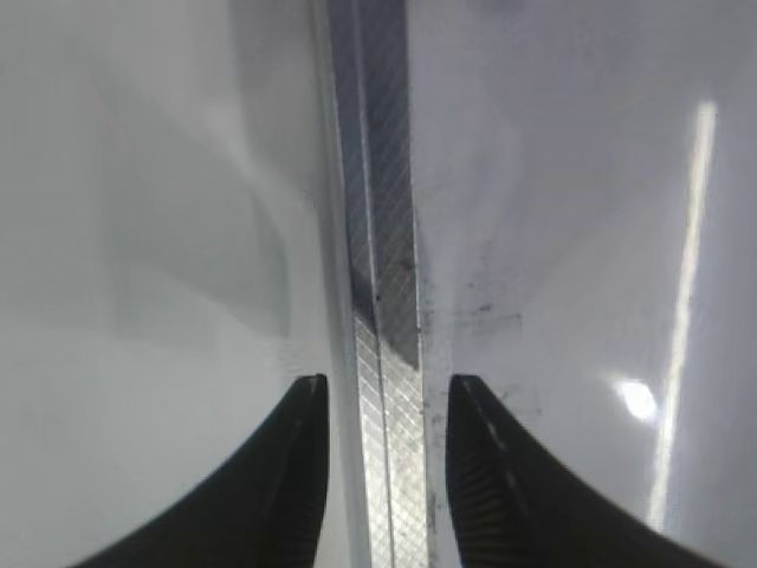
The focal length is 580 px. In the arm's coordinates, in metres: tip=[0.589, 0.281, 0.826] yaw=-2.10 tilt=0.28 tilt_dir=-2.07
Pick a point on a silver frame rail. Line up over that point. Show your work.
Silver frame rail: pixel (385, 295)
Going straight down, the gripper lands at: (367, 372)
Offset right in the image: about 0.004 m
Offset up in the image: about 0.019 m
Image right, in the arm's axes = (cos(yaw), sin(yaw)) = (cos(-2.10), sin(-2.10)) = (-0.505, -0.863)
Image up, in the arm's axes = (-sin(yaw), cos(yaw)) = (0.863, -0.505)
Move = offset right * image right + offset up * image up = 0.004 * (-0.505, -0.863) + 0.019 * (0.863, -0.505) = (0.014, -0.013) m
New position = tip + move = (0.589, 0.281) + (0.014, -0.013) = (0.603, 0.268) m
Distance to move = sqrt(0.014^2 + (-0.013)^2) = 0.019 m
Lined up before the move (within 0.02 m)? 0.019 < 0.02, so yes
